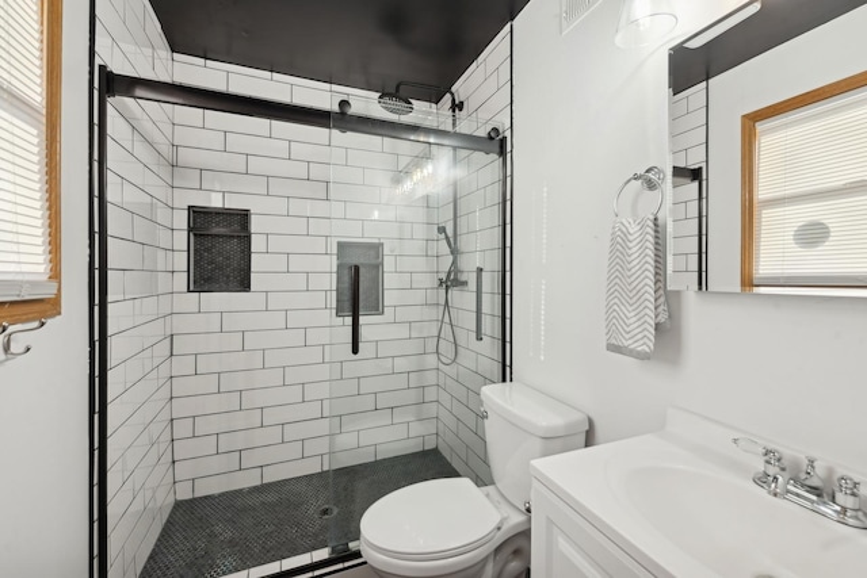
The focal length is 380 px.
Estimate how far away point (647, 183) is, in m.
1.159
